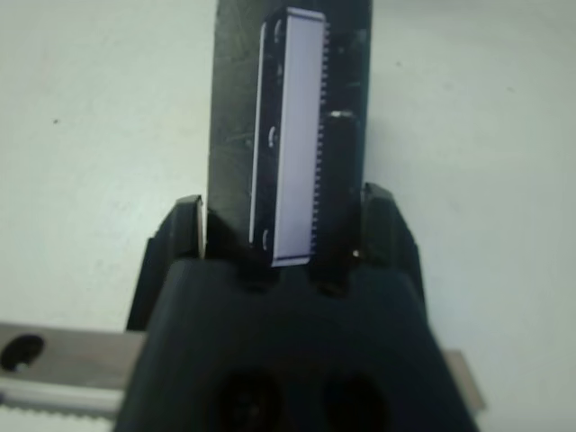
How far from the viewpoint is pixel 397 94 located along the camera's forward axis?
15.9 cm

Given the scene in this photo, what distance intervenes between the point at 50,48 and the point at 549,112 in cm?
33.9

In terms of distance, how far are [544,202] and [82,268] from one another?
23.4 centimetres

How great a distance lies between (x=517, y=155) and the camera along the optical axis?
0.137 meters

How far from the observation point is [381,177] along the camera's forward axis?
0.140 metres

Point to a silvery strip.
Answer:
(297, 144)

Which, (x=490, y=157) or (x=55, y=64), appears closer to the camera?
(x=490, y=157)

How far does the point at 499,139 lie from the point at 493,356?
10.9 centimetres

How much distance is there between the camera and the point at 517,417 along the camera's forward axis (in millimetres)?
97

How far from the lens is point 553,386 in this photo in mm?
99

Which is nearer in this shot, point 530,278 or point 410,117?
point 530,278

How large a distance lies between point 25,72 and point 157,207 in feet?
0.543

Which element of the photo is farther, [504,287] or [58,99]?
[58,99]

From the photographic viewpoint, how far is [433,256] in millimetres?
123

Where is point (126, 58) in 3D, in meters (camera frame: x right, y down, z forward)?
(-0.105, -0.115, 0.190)

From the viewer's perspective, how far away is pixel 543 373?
3.99 inches

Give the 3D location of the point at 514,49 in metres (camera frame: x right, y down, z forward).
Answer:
(0.153, -0.106, 0.162)

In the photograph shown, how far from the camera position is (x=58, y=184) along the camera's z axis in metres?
0.157
